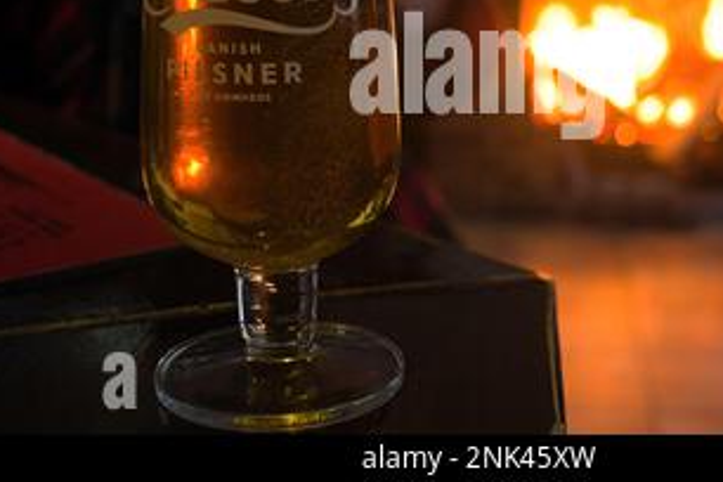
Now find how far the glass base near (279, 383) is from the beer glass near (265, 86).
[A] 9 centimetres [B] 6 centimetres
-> A
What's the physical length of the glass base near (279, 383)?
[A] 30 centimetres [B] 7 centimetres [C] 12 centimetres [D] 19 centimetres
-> B
